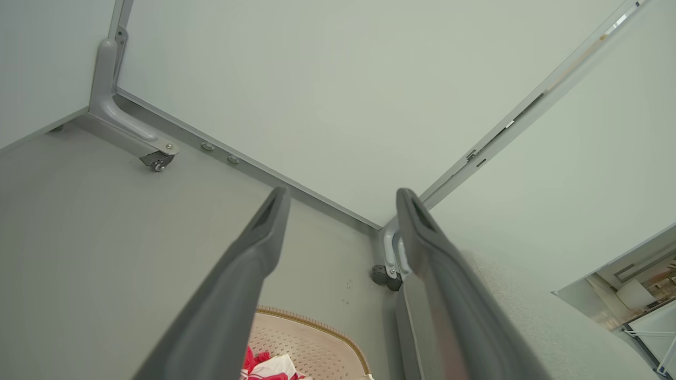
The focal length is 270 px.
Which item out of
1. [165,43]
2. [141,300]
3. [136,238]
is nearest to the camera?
[141,300]

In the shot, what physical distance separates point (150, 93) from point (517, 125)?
1.029 meters

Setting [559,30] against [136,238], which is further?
[559,30]

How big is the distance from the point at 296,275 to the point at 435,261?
68.4cm

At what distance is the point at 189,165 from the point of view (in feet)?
2.449

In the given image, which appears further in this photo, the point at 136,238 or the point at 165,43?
the point at 165,43

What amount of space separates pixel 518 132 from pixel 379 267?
1.940 feet

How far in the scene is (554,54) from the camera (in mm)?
647

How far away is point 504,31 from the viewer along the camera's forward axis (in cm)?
61.5

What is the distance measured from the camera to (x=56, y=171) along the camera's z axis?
0.513 m

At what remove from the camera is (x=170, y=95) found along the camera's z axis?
681 millimetres

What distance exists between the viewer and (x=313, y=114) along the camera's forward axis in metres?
0.725

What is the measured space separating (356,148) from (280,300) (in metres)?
0.462

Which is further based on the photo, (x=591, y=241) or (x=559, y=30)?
(x=591, y=241)

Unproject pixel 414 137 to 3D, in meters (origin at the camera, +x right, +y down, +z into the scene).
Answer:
(0.225, -0.154, 0.778)

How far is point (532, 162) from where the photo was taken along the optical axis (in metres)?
0.828

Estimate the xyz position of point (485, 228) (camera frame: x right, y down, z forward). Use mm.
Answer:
(556, 146, 999)

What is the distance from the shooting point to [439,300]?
69 millimetres

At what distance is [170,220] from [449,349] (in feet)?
2.227

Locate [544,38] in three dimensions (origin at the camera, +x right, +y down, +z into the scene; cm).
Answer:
(51.1, -37.5, 62.5)

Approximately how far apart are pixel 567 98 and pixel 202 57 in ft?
3.202

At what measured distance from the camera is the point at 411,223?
0.090 meters

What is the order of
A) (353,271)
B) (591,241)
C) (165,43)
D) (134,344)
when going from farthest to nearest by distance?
1. (591,241)
2. (353,271)
3. (165,43)
4. (134,344)
